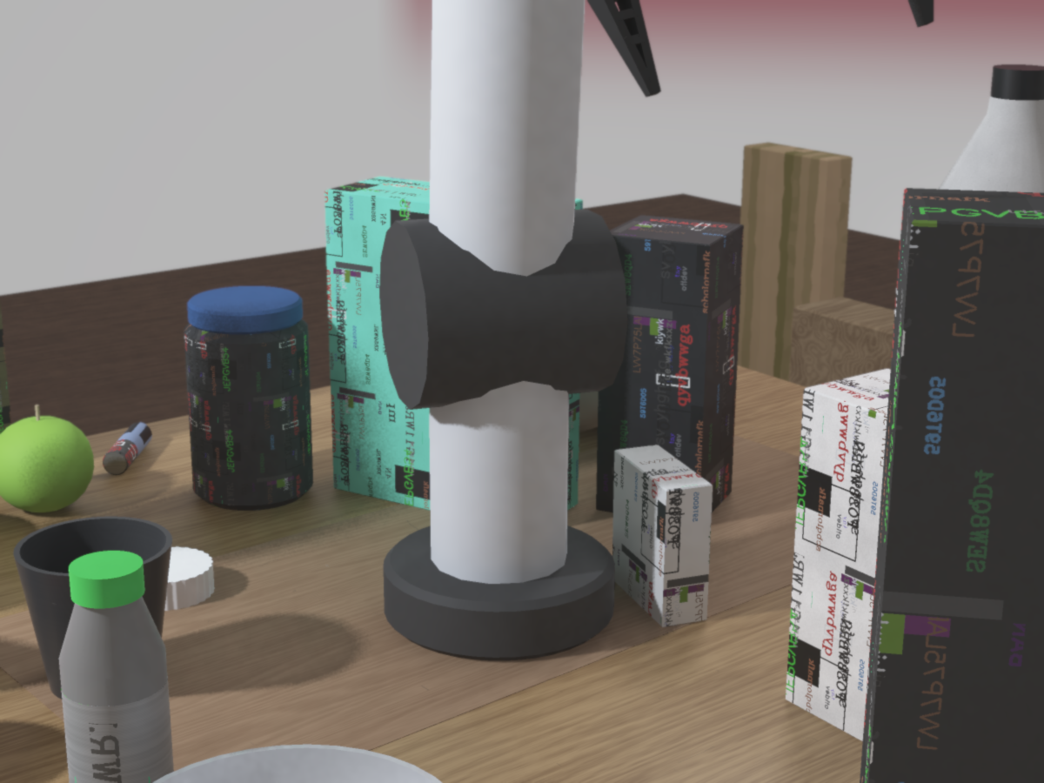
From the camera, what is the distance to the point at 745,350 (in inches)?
178.68

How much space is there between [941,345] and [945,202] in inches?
2.09

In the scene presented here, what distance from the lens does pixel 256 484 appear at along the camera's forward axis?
1098 mm

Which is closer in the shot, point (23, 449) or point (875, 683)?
point (875, 683)

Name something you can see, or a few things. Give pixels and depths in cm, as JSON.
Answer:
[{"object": "jar", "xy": [249, 398], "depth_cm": 107.9}, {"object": "box", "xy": [661, 534], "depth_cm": 92.5}]

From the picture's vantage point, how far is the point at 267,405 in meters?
1.085

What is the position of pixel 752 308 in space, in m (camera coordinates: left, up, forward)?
(-0.626, 0.226, 4.488)

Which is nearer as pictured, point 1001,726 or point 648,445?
point 1001,726

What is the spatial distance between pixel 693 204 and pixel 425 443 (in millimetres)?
6097

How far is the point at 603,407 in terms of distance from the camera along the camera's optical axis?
108.8cm

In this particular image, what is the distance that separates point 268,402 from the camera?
3.557 ft

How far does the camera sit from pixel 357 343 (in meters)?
1.104

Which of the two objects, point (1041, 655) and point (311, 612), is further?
point (311, 612)

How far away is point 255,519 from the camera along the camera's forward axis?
1093 mm

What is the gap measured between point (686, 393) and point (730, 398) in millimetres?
62

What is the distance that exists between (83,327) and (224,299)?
416.8 centimetres

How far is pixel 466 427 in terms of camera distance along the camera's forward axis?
34.93 inches

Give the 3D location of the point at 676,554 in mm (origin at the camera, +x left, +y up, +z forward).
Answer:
(-87, -92, 927)
